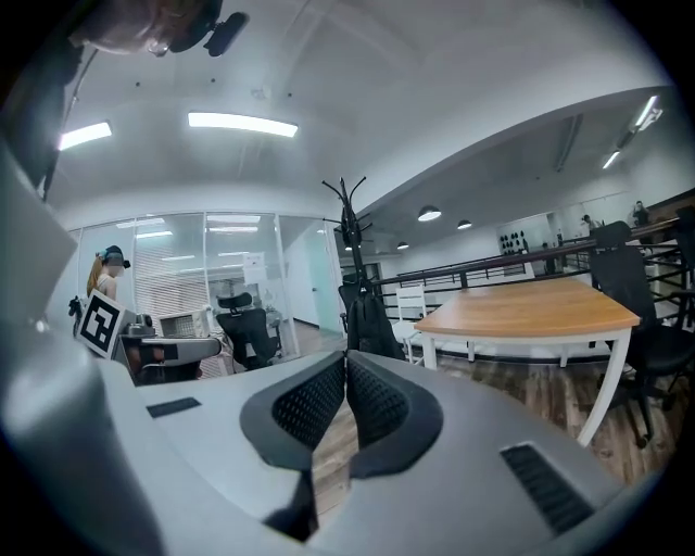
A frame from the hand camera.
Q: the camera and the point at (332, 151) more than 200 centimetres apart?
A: Yes
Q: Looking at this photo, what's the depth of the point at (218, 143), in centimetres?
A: 158.4 centimetres
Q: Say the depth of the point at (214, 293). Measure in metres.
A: 1.816 metres
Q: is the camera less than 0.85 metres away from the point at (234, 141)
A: No
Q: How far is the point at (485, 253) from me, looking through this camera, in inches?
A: 180.6 inches
